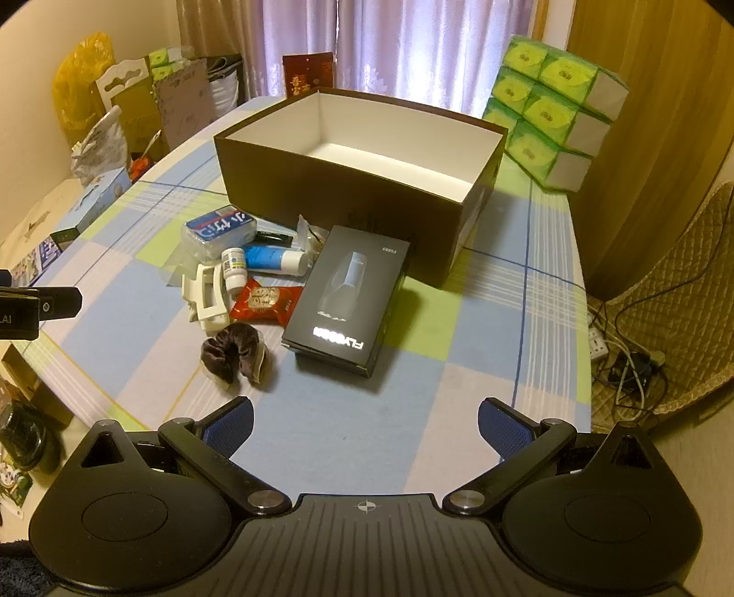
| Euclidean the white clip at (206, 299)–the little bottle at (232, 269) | 43 mm |
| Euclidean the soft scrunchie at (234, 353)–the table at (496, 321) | 271 mm |
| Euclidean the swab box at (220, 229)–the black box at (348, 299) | 183 mm |
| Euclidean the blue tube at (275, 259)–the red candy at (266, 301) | 65 mm |
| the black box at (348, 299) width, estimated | 80 mm |
